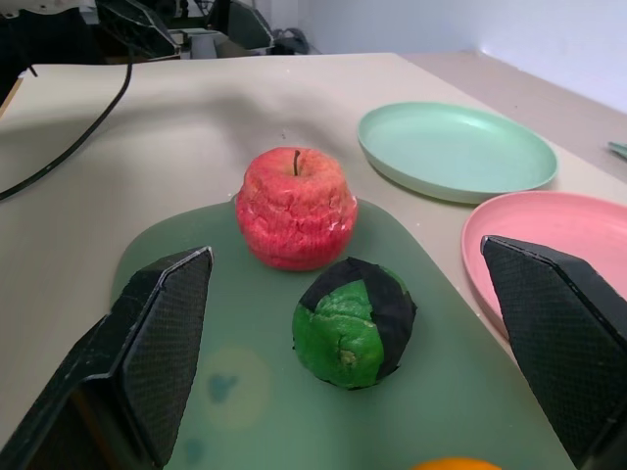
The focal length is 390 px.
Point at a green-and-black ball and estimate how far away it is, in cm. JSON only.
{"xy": [356, 313], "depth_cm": 17.8}
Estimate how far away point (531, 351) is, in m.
0.080
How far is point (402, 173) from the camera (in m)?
0.338
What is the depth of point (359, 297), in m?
0.182
